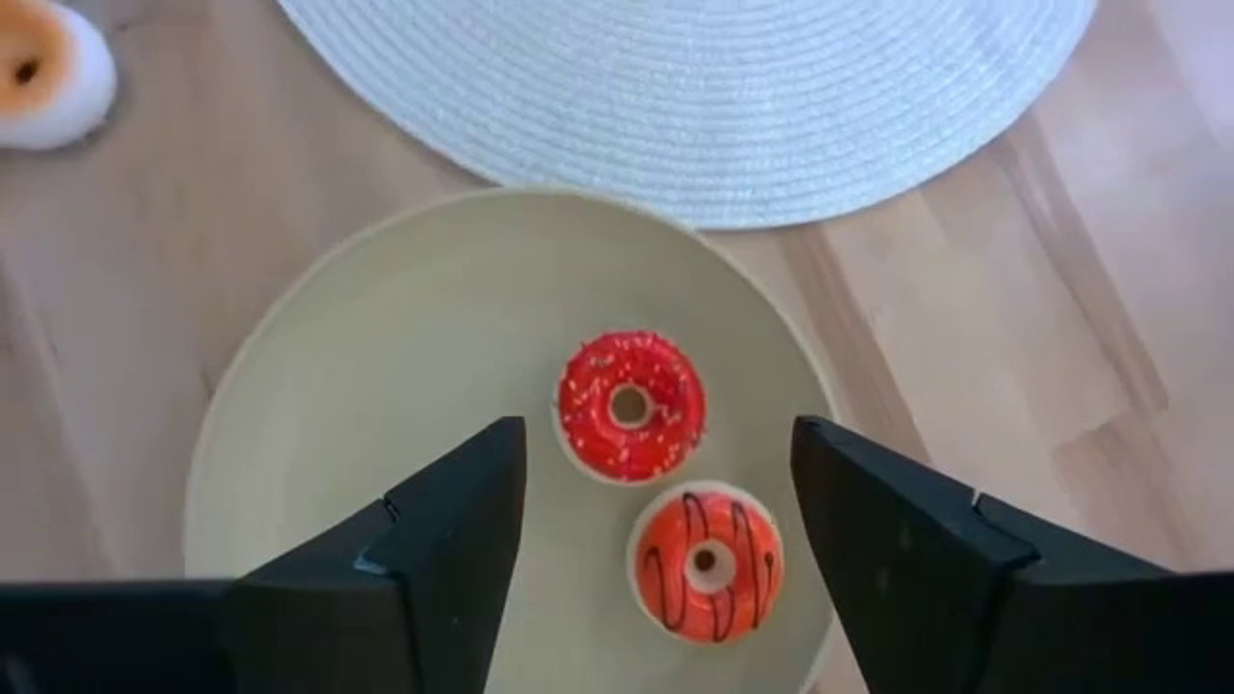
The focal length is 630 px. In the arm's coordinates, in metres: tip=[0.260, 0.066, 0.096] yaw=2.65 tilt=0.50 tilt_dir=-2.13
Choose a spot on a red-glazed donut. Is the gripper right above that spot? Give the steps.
Red-glazed donut: at (631, 405)
Where the gripper would land: (639, 444)
Offset right in the picture ≈ -0.003 m
Offset up in the picture ≈ 0.012 m
Picture right, in the arm's axes = (cos(yaw), sin(yaw)) = (cos(2.65), sin(2.65)) = (-0.882, 0.472)
Picture up, in the arm's axes = (-sin(yaw), cos(yaw)) = (-0.472, -0.882)
Move = offset right × picture right + offset up × picture up = -0.003 × (-0.882, 0.472) + 0.012 × (-0.472, -0.882) = (-0.003, -0.012) m
New position = tip + move = (0.260, 0.066) + (-0.003, -0.012) = (0.257, 0.054) m
Length of the move = √((-0.003)² + (-0.012)²) = 0.012 m
Lined up (within 0.02 m)? 0.012 < 0.02, so yes
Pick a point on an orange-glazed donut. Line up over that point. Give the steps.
Orange-glazed donut: at (704, 556)
Where the gripper would land: (639, 444)
Offset right in the picture ≈ 0.019 m
Offset up in the picture ≈ -0.033 m
Picture right, in the arm's axes = (cos(yaw), sin(yaw)) = (cos(2.65), sin(2.65)) = (-0.882, 0.472)
Picture up, in the arm's axes = (-sin(yaw), cos(yaw)) = (-0.472, -0.882)
Move = offset right × picture right + offset up × picture up = 0.019 × (-0.882, 0.472) + (-0.033) × (-0.472, -0.882) = (-0.001, 0.038) m
New position = tip + move = (0.260, 0.066) + (-0.001, 0.038) = (0.259, 0.104) m
Length of the move = √((-0.001)² + 0.038²) = 0.038 m
Lined up before the move (within 0.02 m)? 0.038 ≥ 0.02, so no
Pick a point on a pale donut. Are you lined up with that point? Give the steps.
Pale donut: at (53, 116)
Where the gripper would land: (639, 444)
Offset right in the picture ≈ -0.187 m
Offset up in the picture ≈ 0.101 m
Picture right, in the arm's axes = (cos(yaw), sin(yaw)) = (cos(2.65), sin(2.65)) = (-0.882, 0.472)
Picture up, in the arm's axes = (-sin(yaw), cos(yaw)) = (-0.472, -0.882)
Move = offset right × picture right + offset up × picture up = -0.187 × (-0.882, 0.472) + 0.101 × (-0.472, -0.882) = (0.117, -0.177) m
New position = tip + move = (0.260, 0.066) + (0.117, -0.177) = (0.377, -0.111) m
Length of the move = √(0.117² + (-0.177)²) = 0.212 m
Lined up (within 0.02 m)? 0.212 ≥ 0.02, so no
